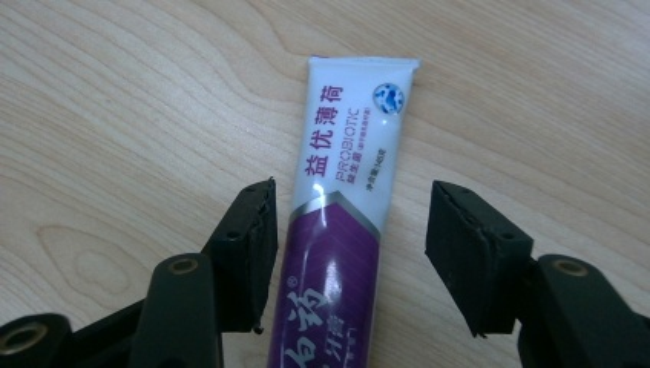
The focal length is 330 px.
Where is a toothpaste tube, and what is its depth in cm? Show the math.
Location: (359, 86)
Endpoints: (292, 206), (385, 219)
Size in pixels = sqrt((385 - 292)**2 + (219 - 206)**2) = 94 px
Real size ~ 3.5 cm
Depth = focal length * real size / size in pixels = 330 * 3.5 / 94 = 12.3 cm
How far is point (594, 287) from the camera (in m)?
0.06
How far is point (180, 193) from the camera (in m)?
0.14
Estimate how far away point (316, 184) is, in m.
0.12
